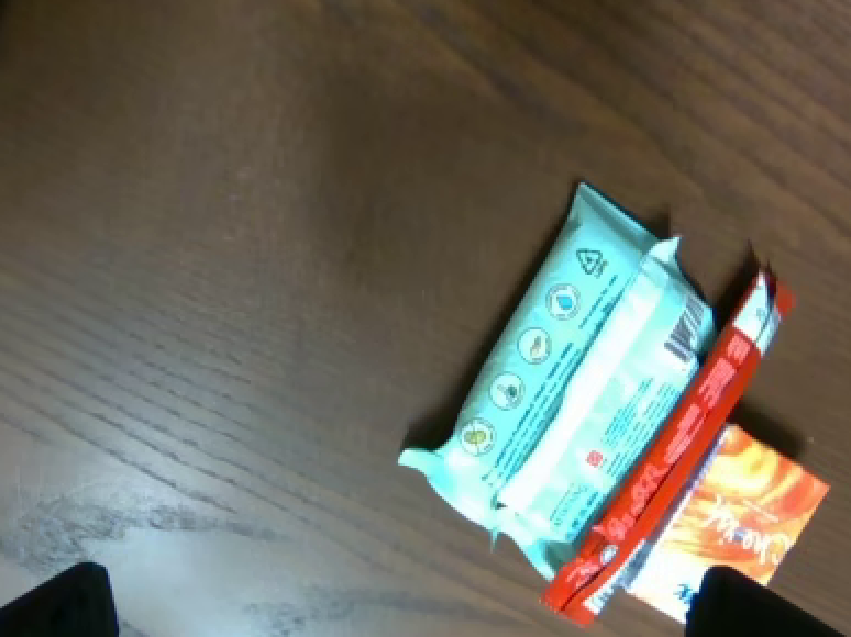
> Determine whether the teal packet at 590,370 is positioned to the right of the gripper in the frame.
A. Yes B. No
A. Yes
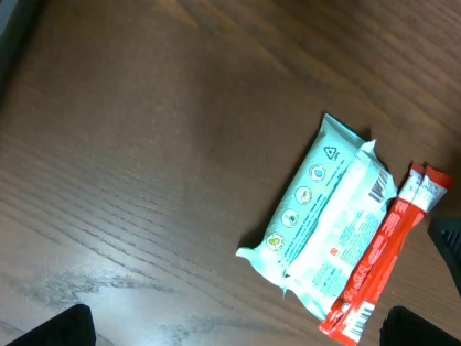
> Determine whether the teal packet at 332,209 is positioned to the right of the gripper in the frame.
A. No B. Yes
B. Yes
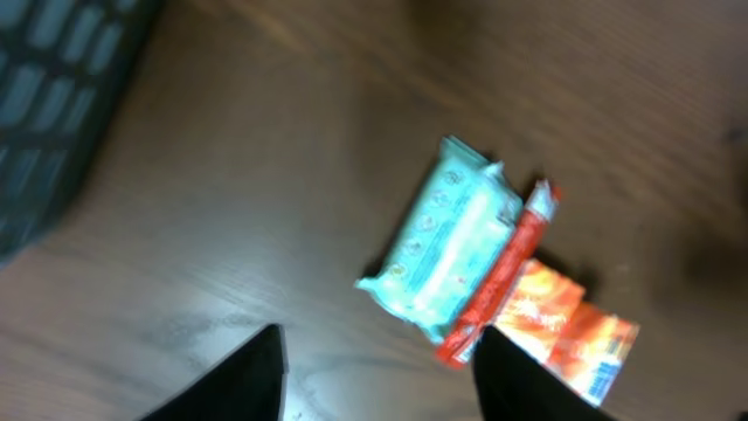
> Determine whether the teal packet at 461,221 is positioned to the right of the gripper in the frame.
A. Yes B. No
A. Yes
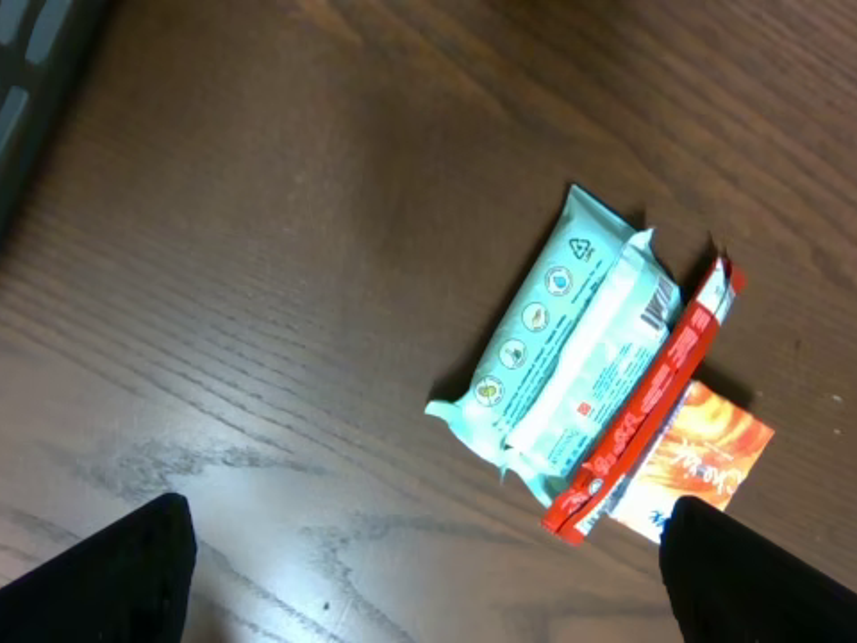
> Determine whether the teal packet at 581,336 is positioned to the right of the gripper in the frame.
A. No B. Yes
B. Yes
